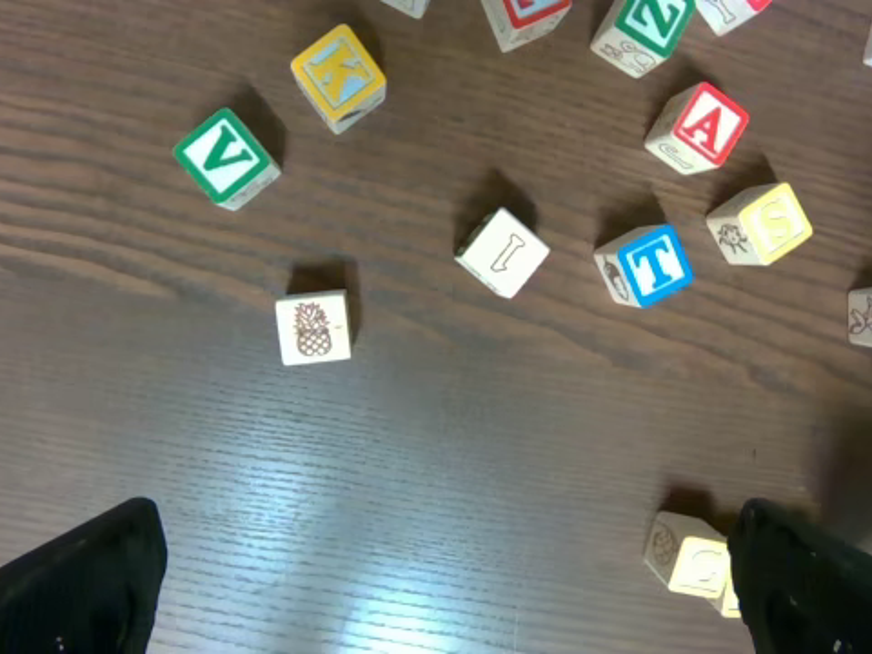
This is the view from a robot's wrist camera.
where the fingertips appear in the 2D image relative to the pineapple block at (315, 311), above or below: below
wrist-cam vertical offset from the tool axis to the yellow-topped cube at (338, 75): up 6 centimetres
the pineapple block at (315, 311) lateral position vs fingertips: left 6 centimetres
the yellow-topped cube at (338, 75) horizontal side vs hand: left
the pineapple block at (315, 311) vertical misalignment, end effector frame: down 4 centimetres
